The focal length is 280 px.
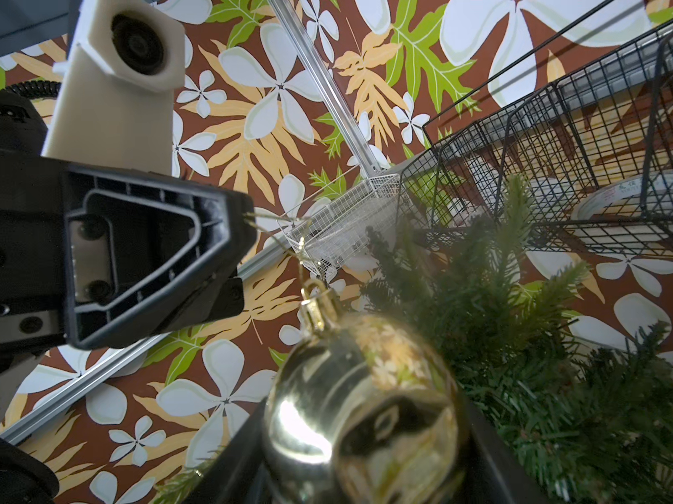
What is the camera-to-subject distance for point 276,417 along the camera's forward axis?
0.237 ft

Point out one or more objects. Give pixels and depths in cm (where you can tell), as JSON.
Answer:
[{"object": "small shiny gold bauble", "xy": [361, 392], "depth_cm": 6.4}, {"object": "little gold cap", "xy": [313, 302]}, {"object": "thin gold hanging thread", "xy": [303, 258]}]

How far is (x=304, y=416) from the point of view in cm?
6.8

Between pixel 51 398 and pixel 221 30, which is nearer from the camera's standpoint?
pixel 51 398

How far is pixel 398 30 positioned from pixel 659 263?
1.560ft

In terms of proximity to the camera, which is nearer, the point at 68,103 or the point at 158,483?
the point at 158,483

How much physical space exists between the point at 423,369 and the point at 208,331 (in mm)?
693

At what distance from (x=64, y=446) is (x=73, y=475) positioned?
0.060 m

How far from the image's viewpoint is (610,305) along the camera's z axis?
1.318ft

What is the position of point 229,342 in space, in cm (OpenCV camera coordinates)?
(-24.5, 19.9, 68.7)

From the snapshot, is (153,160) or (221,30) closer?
(153,160)

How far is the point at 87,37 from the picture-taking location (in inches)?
4.70

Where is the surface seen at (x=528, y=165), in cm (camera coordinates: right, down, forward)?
(27.1, -11.3, 37.3)

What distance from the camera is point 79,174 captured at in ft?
0.365

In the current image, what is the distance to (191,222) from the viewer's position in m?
0.129

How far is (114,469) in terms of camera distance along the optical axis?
0.632m

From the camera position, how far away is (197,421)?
0.673 meters

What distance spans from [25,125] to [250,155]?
0.536m
